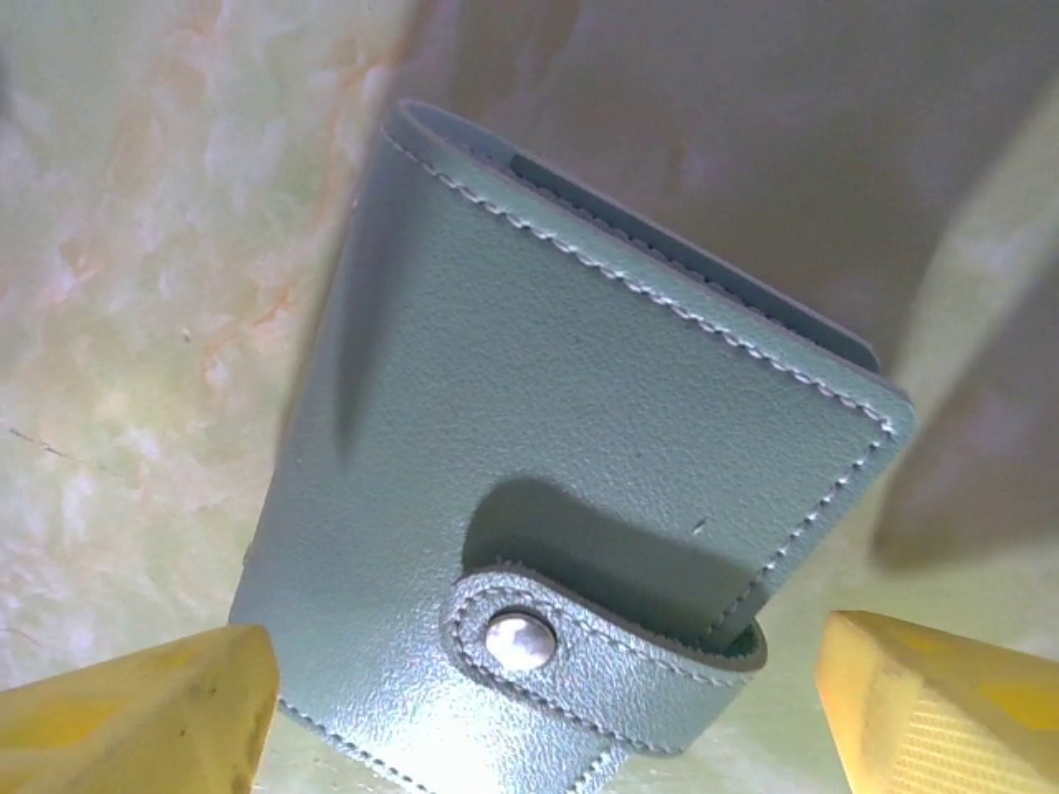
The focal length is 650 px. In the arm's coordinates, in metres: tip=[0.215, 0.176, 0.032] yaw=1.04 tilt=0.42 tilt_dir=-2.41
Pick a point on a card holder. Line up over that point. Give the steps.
Card holder: at (571, 442)
Going straight down, the gripper lands at: (546, 650)
Offset right in the image ≈ 0.006 m
Offset up in the image ≈ 0.035 m
Image right, in the arm's axes = (cos(yaw), sin(yaw)) = (cos(1.04), sin(1.04)) = (0.506, 0.862)
Image up, in the arm's axes = (-sin(yaw), cos(yaw)) = (-0.862, 0.506)
Move = offset right × image right + offset up × image up = 0.006 × (0.506, 0.862) + 0.035 × (-0.862, 0.506) = (-0.027, 0.023) m
Goal = tip + move = (0.215, 0.176) + (-0.027, 0.023) = (0.188, 0.199) m
Distance to move = √((-0.027)² + 0.023²) = 0.035 m
Already lined up (within 0.02 m)? 0.035 ≥ 0.02, so no
